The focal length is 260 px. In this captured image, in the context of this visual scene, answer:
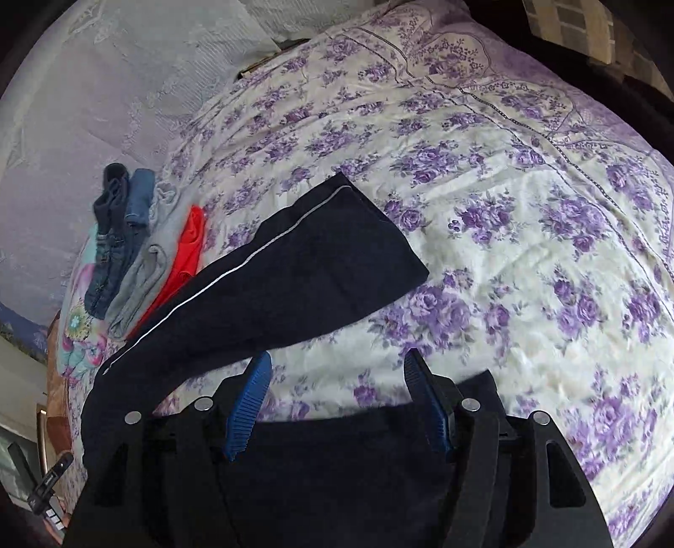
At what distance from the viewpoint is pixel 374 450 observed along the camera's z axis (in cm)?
14.2

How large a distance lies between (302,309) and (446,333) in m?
0.107

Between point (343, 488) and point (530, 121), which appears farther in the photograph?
point (530, 121)

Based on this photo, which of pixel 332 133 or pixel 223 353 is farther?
pixel 332 133

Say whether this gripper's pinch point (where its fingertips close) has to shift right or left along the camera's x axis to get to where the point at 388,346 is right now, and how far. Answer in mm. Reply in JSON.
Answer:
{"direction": "right", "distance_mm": 33}

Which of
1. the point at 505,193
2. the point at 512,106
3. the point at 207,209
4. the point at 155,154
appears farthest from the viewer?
the point at 155,154

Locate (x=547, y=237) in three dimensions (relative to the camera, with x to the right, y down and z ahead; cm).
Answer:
(16.1, -3.8, 15.0)

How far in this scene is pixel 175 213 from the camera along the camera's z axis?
0.306 meters

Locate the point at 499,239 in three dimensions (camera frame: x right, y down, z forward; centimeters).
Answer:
(12.3, -3.7, 16.8)

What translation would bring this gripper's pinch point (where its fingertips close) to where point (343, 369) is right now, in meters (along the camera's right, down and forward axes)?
(0.002, 0.021, 0.048)

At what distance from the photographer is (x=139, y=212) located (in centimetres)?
24.9

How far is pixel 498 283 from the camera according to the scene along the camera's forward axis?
6.12 inches

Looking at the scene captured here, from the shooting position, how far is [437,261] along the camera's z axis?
183mm

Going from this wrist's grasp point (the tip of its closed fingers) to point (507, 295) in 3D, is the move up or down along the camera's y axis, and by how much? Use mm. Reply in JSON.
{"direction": "up", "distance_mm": 31}

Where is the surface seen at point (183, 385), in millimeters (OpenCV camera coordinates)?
(-167, 105, 228)

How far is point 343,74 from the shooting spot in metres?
0.315

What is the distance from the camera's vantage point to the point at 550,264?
142 mm

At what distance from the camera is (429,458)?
4.99 inches

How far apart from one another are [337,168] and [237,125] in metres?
0.243

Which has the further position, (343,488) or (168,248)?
(168,248)

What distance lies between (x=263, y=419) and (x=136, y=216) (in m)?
0.280

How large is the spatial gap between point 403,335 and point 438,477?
100 mm

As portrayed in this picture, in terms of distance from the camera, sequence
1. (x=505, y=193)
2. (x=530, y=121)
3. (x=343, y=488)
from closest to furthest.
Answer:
(x=343, y=488)
(x=505, y=193)
(x=530, y=121)

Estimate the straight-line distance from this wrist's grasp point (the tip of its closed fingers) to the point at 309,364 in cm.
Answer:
6.8

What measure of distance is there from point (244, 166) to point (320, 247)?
25.5 centimetres

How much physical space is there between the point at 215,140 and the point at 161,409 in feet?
1.443

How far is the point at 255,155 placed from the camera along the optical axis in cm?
35.8
